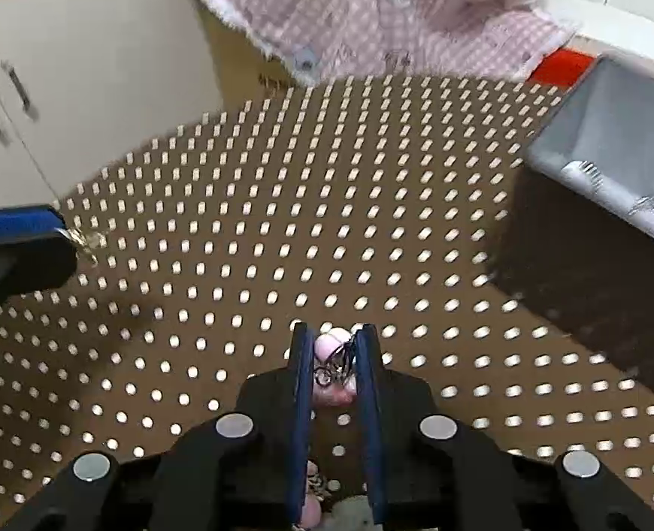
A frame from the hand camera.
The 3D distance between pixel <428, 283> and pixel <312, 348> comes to eight centimetres.
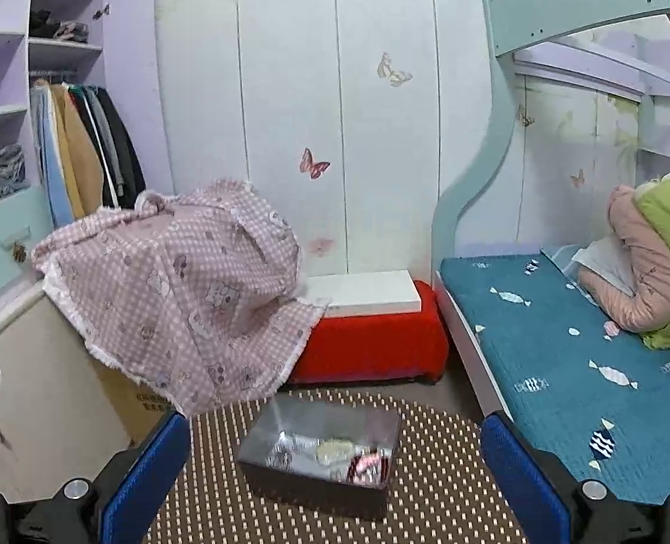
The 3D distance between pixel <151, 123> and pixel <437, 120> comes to one hundred nineteen centimetres.
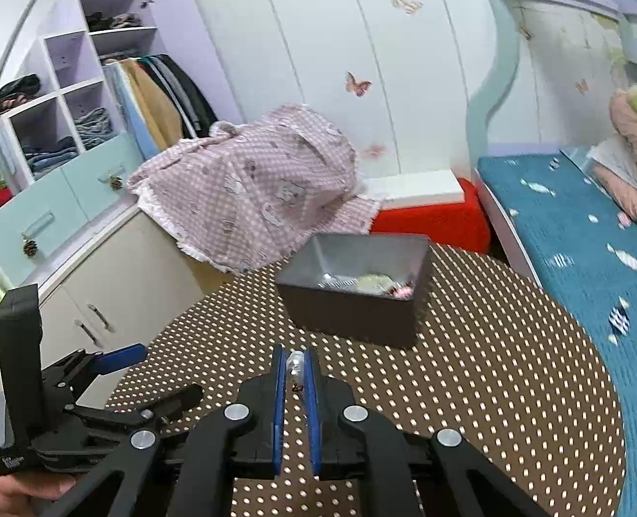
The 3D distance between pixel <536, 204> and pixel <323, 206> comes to eighty-five centimetres.
